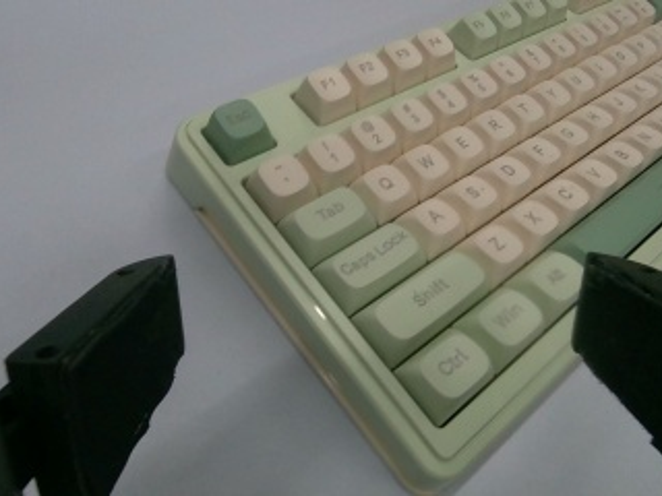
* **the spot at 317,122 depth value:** 16 cm
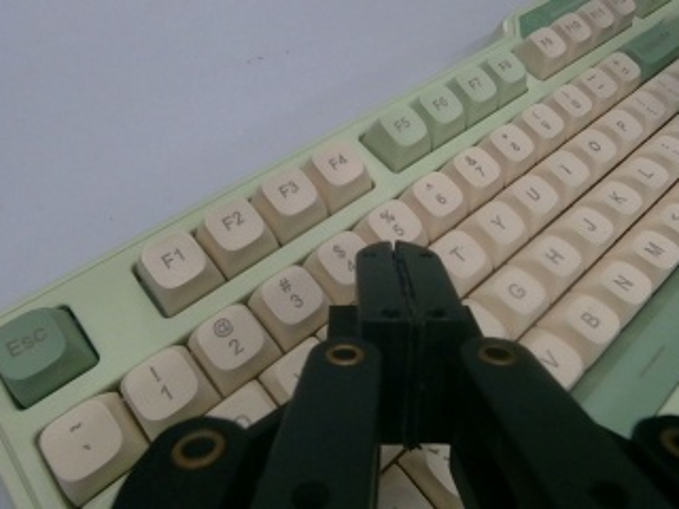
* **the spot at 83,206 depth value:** 18 cm
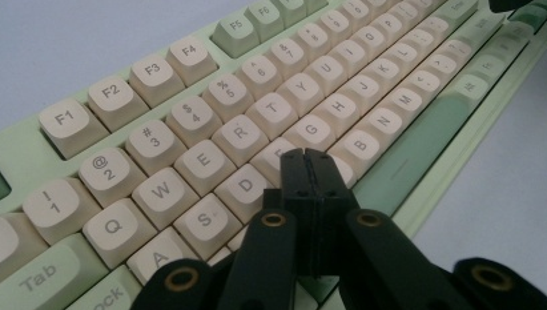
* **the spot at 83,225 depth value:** 10 cm
